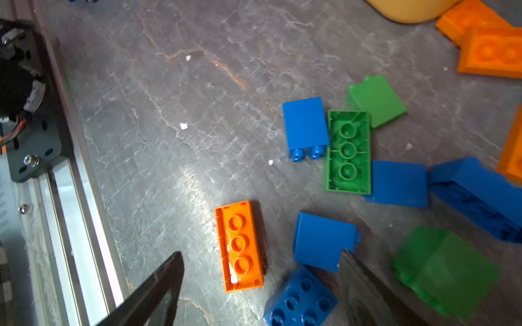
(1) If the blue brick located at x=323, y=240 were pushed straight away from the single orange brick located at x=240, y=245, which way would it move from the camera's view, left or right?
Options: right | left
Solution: right
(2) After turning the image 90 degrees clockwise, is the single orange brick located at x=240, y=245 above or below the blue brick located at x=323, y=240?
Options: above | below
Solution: above
